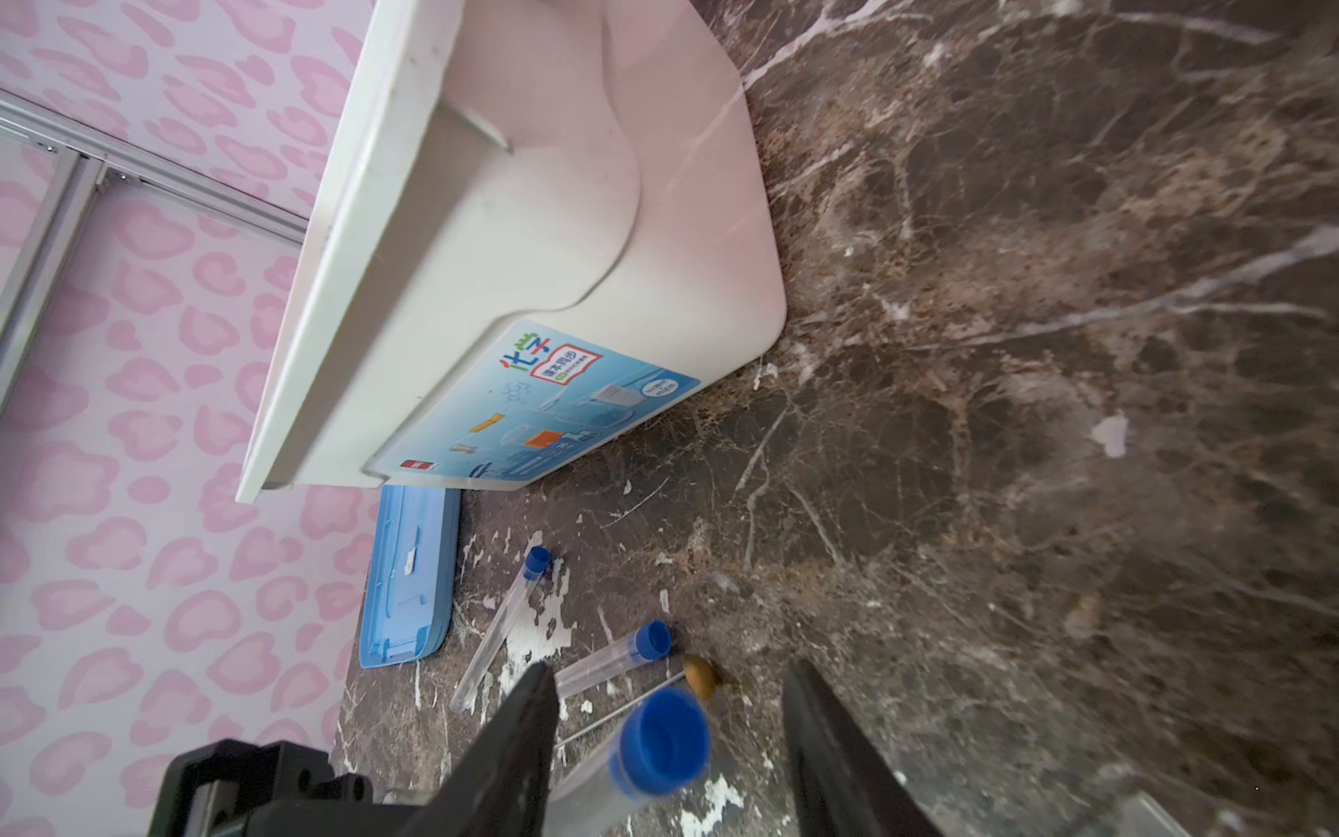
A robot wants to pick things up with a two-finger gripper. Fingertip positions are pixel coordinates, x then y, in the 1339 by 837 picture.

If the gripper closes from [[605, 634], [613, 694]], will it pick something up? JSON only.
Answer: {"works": true}

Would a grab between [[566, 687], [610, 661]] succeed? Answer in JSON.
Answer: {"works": false, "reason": "finger_hits_object"}

